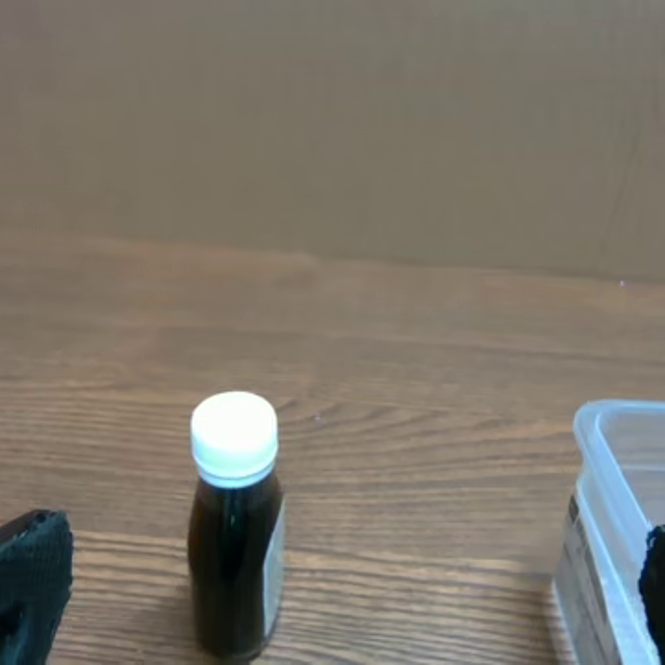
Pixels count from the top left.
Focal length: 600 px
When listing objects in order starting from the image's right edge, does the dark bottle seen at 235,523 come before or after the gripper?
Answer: after
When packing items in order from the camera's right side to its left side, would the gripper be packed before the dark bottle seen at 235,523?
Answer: yes
